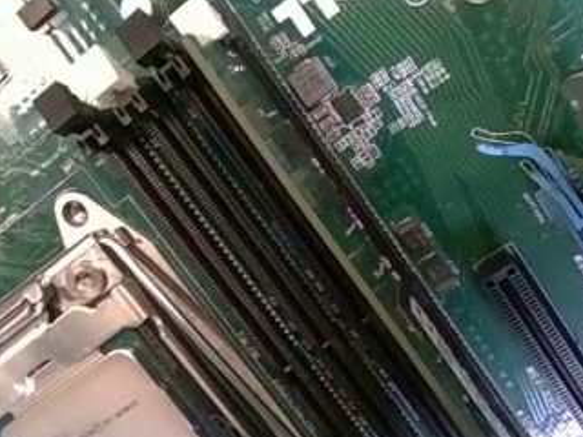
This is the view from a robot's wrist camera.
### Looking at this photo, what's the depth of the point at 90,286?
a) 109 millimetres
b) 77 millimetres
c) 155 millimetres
c) 155 millimetres

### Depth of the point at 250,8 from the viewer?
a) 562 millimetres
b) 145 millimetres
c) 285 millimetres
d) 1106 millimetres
b) 145 millimetres

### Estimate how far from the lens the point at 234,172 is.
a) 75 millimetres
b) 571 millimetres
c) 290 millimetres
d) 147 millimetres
d) 147 millimetres

